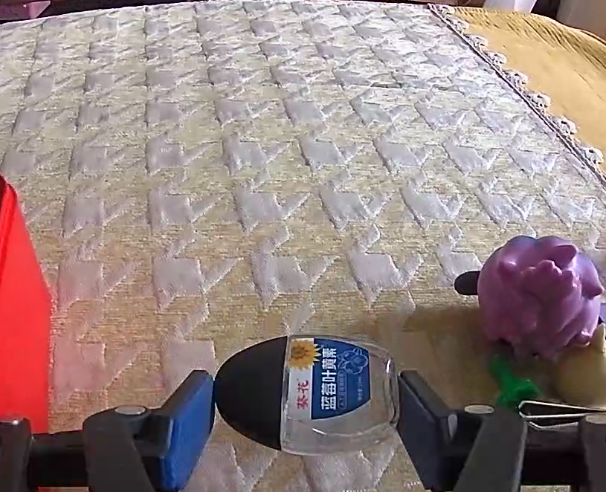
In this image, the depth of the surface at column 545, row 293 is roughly 19 centimetres.
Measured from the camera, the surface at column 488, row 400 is 20 centimetres away.
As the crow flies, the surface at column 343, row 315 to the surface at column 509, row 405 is 8 centimetres.
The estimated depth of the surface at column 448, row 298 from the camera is 24 centimetres.
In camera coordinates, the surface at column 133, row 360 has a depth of 21 centimetres.
